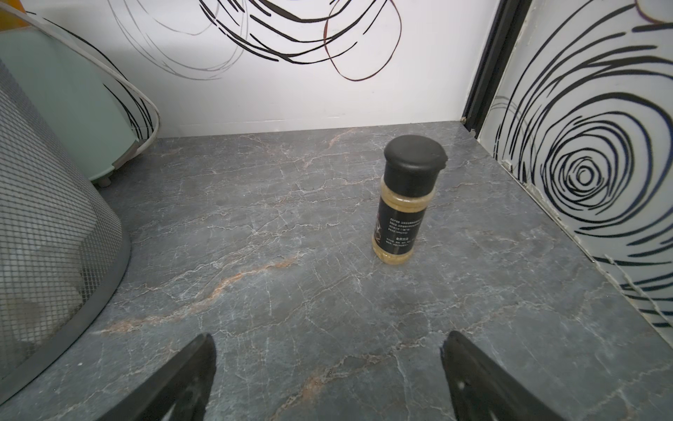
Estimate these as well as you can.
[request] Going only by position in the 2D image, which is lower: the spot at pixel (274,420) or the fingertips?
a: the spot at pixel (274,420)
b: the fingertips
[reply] a
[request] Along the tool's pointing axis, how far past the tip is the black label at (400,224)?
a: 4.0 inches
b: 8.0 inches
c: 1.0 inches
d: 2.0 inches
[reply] a
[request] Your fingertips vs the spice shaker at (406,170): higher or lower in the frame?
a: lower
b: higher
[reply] a
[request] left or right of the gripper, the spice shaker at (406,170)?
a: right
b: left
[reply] a
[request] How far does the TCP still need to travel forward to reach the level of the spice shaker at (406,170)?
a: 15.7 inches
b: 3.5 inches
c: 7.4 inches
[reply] b
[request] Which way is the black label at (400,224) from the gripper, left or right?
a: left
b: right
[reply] b
